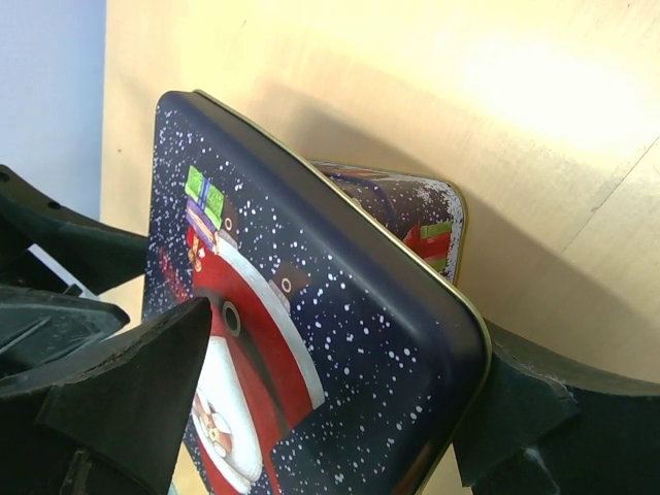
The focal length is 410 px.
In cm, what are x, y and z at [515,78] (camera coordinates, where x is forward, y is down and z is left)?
(12.8, -5.5, -5.8)

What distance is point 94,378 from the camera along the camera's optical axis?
3.08 inches

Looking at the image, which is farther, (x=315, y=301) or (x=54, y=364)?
(x=315, y=301)

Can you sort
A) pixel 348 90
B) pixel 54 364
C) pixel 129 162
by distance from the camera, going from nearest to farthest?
pixel 54 364, pixel 348 90, pixel 129 162

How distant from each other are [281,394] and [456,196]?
0.09 meters

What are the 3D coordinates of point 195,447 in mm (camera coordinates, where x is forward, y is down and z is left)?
(197, 96, 67)

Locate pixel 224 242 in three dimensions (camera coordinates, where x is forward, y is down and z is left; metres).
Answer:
(0.142, -0.003, 0.037)

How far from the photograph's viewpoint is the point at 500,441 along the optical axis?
3.40 inches

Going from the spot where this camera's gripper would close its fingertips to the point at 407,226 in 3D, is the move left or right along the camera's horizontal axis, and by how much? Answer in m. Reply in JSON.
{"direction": "right", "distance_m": 0.029}

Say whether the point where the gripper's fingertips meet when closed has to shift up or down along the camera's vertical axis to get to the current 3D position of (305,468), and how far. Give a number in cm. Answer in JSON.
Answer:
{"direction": "down", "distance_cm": 4.7}

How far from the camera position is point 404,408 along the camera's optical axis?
88mm

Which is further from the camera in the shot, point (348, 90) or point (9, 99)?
point (9, 99)

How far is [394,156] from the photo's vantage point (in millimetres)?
169

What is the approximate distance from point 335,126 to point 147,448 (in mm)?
151

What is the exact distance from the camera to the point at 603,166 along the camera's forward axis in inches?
4.45

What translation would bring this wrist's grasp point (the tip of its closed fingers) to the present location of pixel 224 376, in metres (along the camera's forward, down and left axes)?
(0.009, 0.030, 0.037)

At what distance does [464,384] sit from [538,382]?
0.052ft

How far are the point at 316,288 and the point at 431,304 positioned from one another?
31 millimetres

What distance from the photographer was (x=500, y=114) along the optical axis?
5.25 inches

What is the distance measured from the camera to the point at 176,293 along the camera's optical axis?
0.607 ft

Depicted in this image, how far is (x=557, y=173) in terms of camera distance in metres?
0.12

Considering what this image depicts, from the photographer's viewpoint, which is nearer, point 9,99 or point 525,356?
point 525,356

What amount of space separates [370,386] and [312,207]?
0.05 meters

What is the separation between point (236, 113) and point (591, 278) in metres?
0.13

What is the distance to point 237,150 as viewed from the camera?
13.0 cm

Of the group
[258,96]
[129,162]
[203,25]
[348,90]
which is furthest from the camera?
[129,162]

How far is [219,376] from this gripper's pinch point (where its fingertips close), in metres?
0.05
